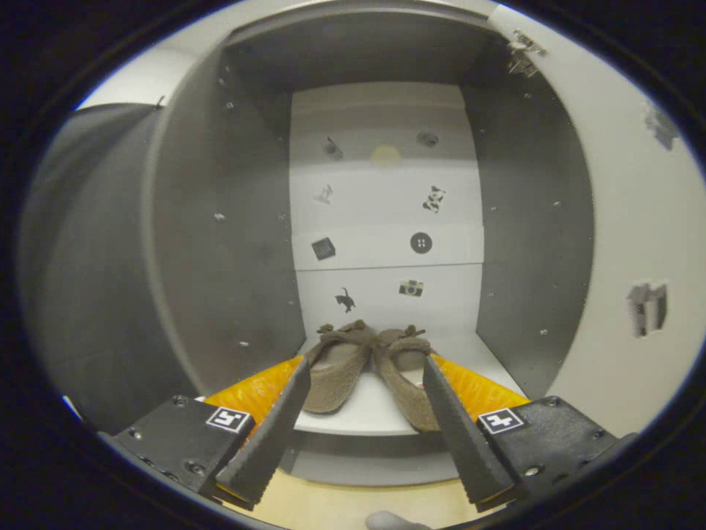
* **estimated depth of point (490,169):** 31.8 centimetres
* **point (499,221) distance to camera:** 31.9 centimetres
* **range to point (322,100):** 38.4 centimetres
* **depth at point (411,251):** 41.4 centimetres
